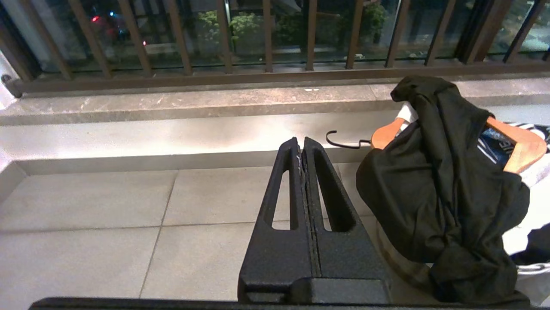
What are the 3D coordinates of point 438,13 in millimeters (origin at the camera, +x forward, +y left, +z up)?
(824, -469, 417)

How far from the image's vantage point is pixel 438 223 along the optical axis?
0.466 metres

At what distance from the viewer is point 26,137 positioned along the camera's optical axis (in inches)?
36.06

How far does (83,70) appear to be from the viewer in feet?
2.936

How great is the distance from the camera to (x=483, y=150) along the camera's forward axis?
58.8 centimetres

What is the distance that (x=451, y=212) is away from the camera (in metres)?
0.475

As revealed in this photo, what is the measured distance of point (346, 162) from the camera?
3.369 ft

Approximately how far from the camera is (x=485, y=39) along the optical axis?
2.767ft

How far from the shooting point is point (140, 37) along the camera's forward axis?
2.605 ft

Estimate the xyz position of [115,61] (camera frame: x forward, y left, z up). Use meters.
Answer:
(0.872, 0.506, 0.297)

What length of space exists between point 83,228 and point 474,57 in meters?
1.322

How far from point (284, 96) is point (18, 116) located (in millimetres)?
806

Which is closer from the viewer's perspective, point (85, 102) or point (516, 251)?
point (516, 251)

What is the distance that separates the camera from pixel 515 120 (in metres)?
0.949

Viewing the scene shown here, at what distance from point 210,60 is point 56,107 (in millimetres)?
493

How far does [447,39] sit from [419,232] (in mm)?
719

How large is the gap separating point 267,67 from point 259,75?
0.121ft

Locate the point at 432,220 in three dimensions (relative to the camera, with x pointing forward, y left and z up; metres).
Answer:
(0.473, -0.259, -0.106)

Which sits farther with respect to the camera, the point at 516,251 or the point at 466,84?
the point at 466,84

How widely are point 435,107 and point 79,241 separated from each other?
1.024 m

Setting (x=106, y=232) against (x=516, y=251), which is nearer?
(x=516, y=251)
